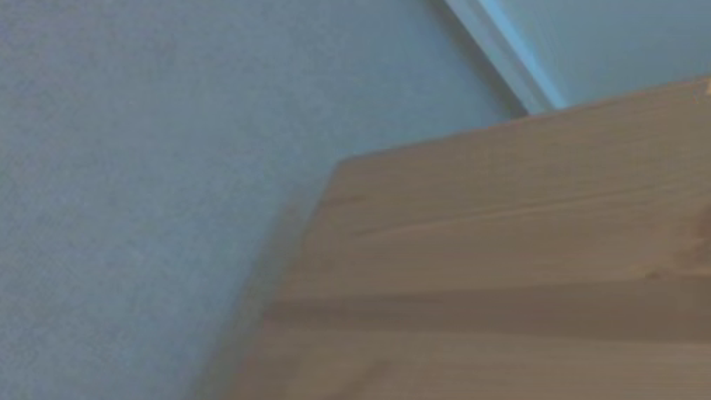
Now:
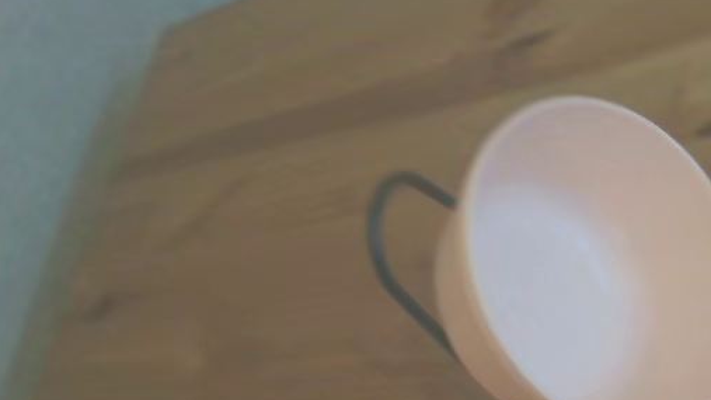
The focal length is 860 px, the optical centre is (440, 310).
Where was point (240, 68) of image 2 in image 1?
[410, 230]
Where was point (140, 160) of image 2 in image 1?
[293, 311]
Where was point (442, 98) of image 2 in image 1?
[633, 326]
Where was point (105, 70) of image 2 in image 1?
[280, 196]
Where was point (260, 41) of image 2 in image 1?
[436, 203]
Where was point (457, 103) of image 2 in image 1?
[652, 336]
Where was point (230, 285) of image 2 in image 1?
out of view
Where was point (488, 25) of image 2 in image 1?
[702, 245]
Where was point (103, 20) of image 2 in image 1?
[286, 144]
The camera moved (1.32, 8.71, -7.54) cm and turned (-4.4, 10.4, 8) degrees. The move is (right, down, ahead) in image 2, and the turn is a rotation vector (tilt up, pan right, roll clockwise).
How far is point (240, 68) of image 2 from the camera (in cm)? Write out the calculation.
In image 1: (410, 230)
Lens distortion: small
Without the rotation = (410, 230) rotated by (4.4, -10.4, -8) degrees = (234, 176)
Shift in y = 176 − 68 = 108 px
Pixels from centre = 176 − 310 = -134 px
Depth = (focal length × move down − pixels from centre × move ahead) / shift = (860 × 8.71 − (-134) × (-7.54)) / 108 = (7490.6 − 1010.36) / 108 = 6480.24 / 108 = 60.0 cm
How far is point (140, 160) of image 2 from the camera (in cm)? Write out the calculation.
In image 1: (293, 311)
Lens distortion: small
Without the rotation = (293, 311) rotated by (4.4, -10.4, -8) degrees = (122, 276)
Shift in y = 276 − 160 = 116 px
Pixels from centre = 276 − 310 = -34 px
Depth = (focal length × move down − pixels from centre × move ahead) / shift = (860 × 8.71 − (-34) × (-7.54)) / 116 = (7490.6 − 256.36) / 116 = 7234.24 / 116 = 62.4 cm
